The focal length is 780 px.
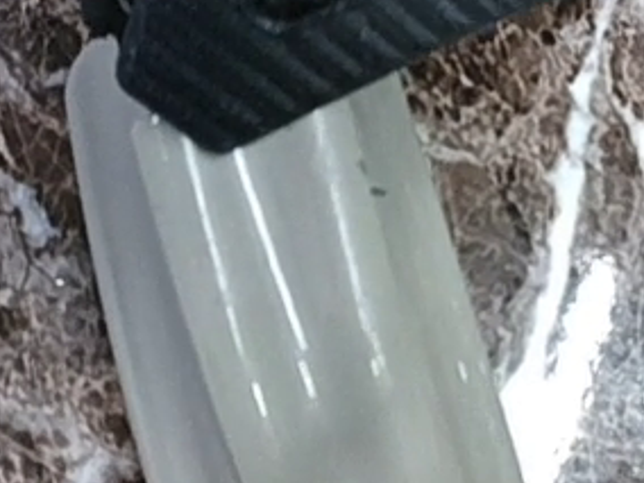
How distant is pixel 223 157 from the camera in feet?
0.276

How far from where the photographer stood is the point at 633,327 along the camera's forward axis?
0.408 feet

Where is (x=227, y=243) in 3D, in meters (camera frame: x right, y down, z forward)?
(-0.010, 0.000, 0.085)

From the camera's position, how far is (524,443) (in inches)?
4.64

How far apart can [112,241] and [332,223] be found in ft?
0.104

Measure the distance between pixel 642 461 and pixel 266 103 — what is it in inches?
3.48

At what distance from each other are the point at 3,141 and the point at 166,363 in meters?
0.052

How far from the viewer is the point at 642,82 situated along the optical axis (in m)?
0.136

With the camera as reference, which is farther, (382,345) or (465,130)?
(465,130)

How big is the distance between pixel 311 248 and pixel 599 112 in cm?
7.4

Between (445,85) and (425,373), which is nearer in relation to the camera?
(425,373)

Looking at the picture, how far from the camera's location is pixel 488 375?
10.1 cm

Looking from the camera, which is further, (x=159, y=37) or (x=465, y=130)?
(x=465, y=130)

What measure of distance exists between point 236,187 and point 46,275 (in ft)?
0.156

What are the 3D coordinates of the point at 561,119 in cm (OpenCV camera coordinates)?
(4.2, -2.1, 13.2)

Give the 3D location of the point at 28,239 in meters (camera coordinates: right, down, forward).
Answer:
(-0.046, 0.000, 0.117)

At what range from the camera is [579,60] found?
13.6 centimetres

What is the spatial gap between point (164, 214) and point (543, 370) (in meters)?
0.068

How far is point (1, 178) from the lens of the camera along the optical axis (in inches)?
4.69

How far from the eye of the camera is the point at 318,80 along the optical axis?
7.5cm

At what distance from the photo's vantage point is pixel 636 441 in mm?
120
